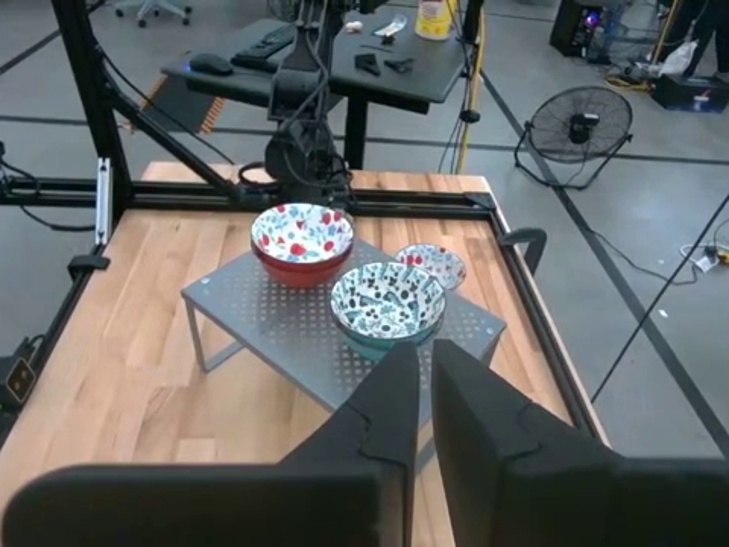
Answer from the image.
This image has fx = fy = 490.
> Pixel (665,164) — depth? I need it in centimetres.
319.0
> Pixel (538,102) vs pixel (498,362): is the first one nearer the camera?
No
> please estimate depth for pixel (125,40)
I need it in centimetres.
378.1
